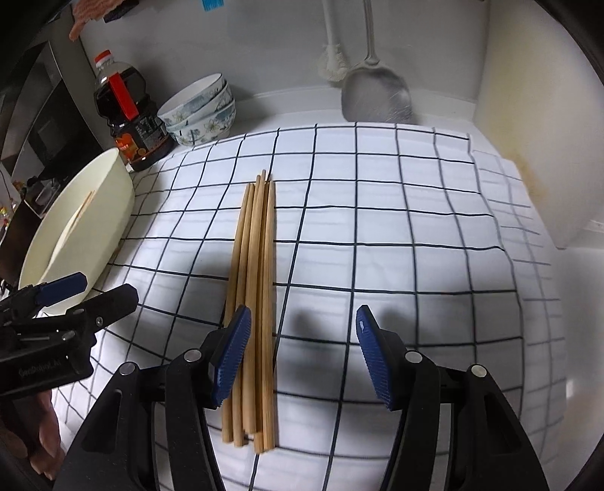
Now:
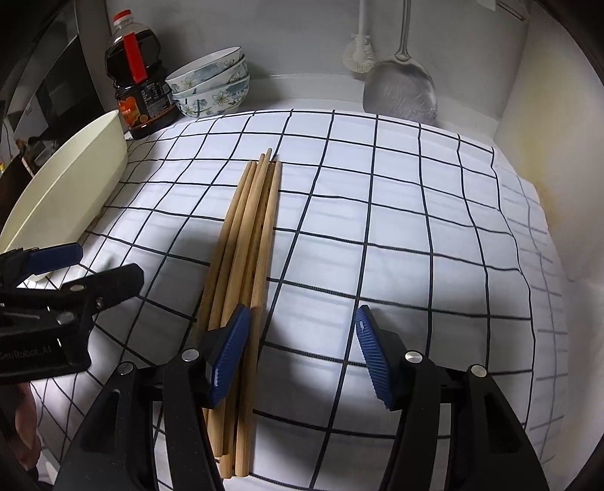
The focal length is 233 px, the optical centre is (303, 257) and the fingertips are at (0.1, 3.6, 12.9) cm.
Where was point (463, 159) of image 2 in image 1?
[440, 151]
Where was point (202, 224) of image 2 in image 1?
[216, 246]
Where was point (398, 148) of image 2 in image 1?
[378, 152]
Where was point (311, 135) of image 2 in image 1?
[299, 152]
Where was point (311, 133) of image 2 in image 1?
[299, 149]
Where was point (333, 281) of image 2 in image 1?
[331, 279]
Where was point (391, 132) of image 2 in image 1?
[370, 137]
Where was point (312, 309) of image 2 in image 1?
[315, 303]
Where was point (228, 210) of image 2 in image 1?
[237, 230]
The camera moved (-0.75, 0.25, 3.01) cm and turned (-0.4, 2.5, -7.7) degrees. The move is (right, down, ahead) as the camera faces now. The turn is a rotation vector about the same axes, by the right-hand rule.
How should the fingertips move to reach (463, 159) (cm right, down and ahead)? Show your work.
In image 1: (440, 151)
Lens distortion: too large to triangulate
Estimated depth: about 18.6 cm
Right of the camera: about 16.8 cm
Down from the camera: about -10.2 cm
Offset = (right, down, depth) - fingertips = (16.8, -10.2, 18.6) - (0.1, 3.6, 12.9) = (16.7, -13.8, 5.7) cm
Is that point where the fingertips would close? no
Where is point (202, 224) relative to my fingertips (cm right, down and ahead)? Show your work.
In image 1: (216, 246)
Lens distortion: small
Corrected for the turn = (216, 246) rotated by (0.4, -2.5, 7.7) degrees = (207, 232)
Shift in y = 232 - 224 = 8 px, too small to triangulate
Estimated depth: about 17.0 cm
Right of the camera: about -8.0 cm
Down from the camera: about -2.6 cm
Offset = (right, down, depth) - fingertips = (-8.0, -2.6, 17.0) - (0.1, 3.6, 12.9) = (-8.1, -6.2, 4.1) cm
Is that point where the fingertips would close? no
